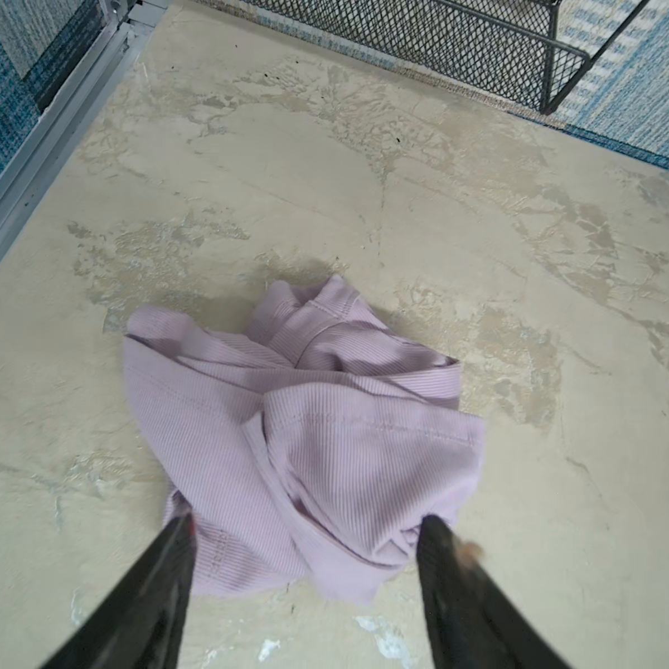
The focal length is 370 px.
the cloth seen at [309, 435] horizontal offset from tool tip = Right 0.4 cm
TCP to the cloth along tool axis = 8.3 cm
